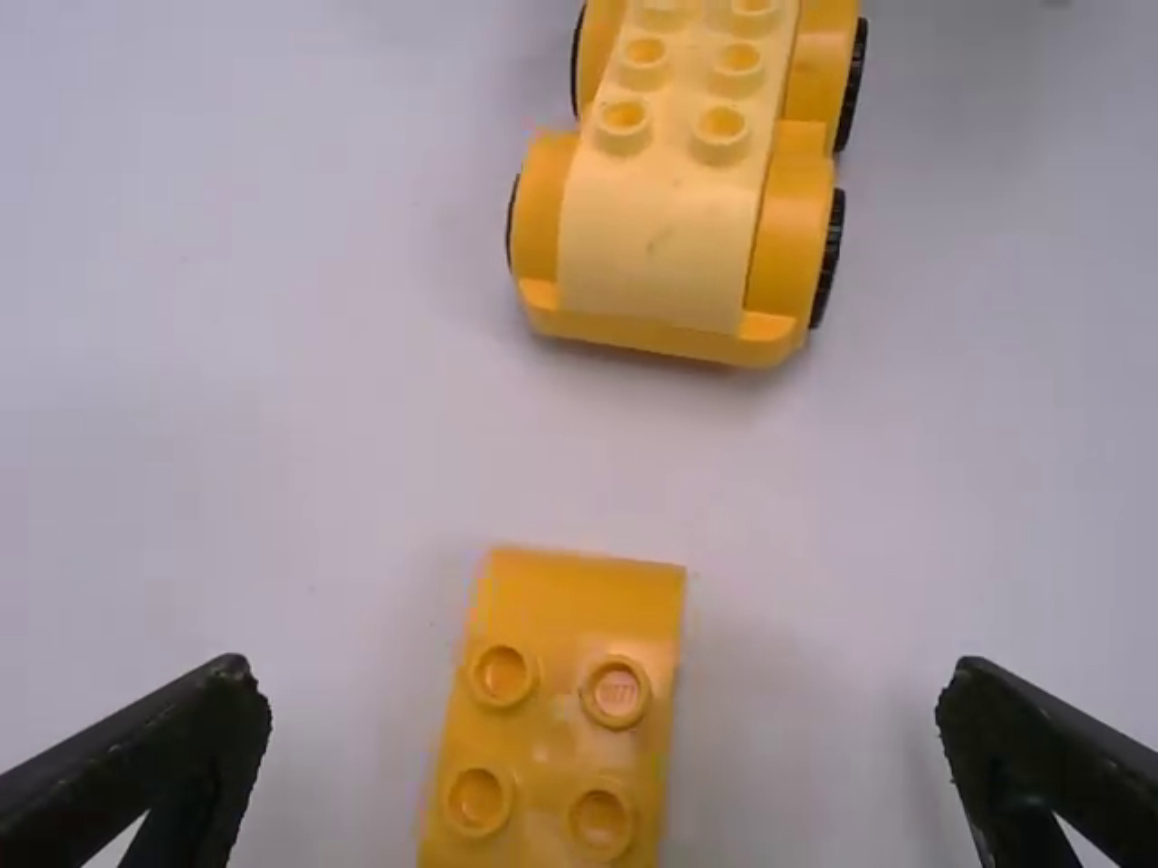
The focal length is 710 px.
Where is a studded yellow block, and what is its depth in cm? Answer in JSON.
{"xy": [556, 736], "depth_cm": 9.6}
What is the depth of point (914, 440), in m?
0.132
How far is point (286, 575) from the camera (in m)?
0.132
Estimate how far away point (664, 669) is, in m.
0.099
